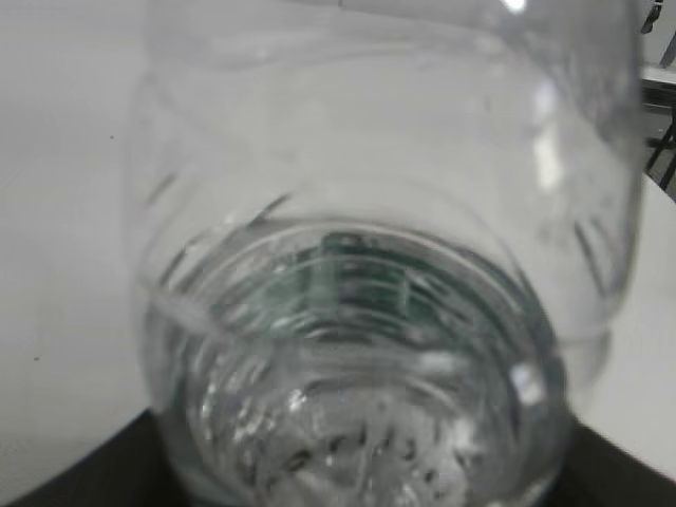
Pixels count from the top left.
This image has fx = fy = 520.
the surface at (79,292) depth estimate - 6.7 in
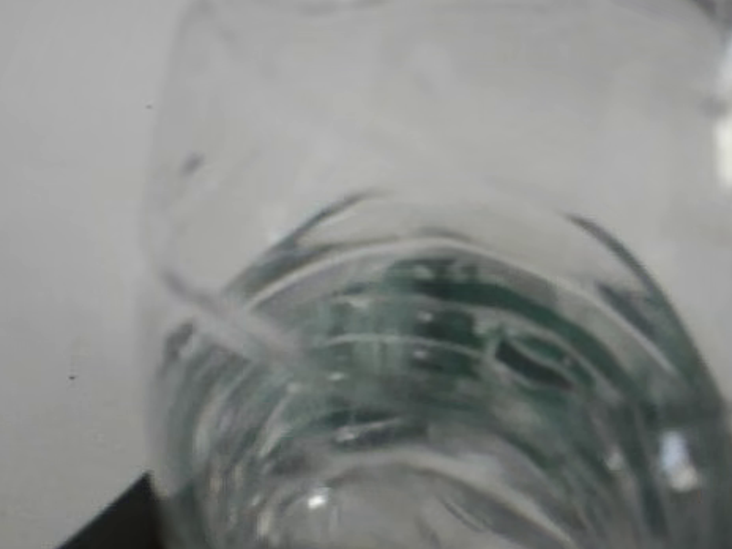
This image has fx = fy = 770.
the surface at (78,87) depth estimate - 11.0 in
